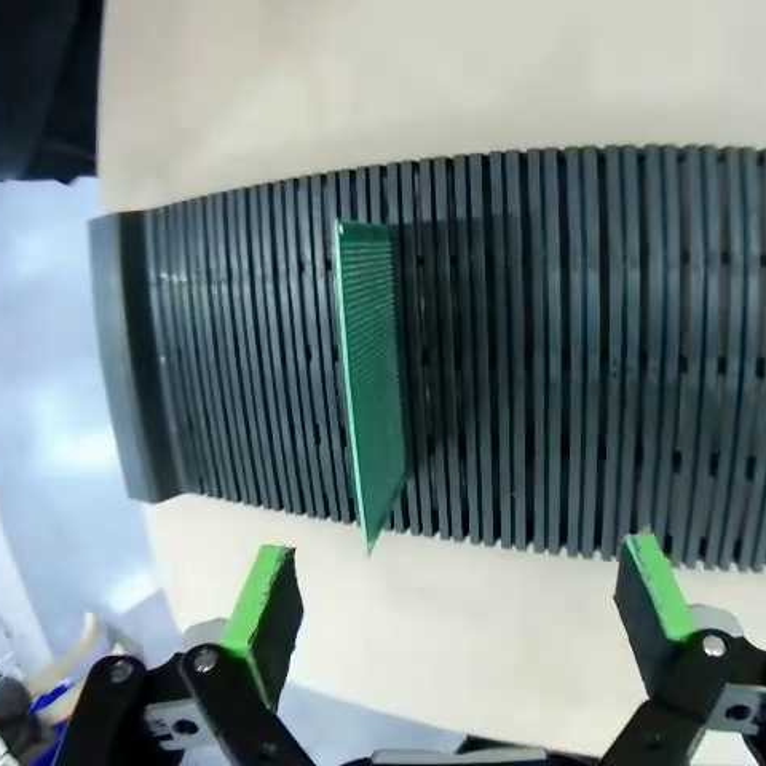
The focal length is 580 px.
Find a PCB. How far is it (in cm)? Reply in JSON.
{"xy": [371, 385], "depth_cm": 22.0}
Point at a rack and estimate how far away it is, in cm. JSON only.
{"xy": [671, 353], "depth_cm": 21.9}
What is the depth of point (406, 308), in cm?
25.5
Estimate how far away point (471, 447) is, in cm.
26.0
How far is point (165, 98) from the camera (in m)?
0.30
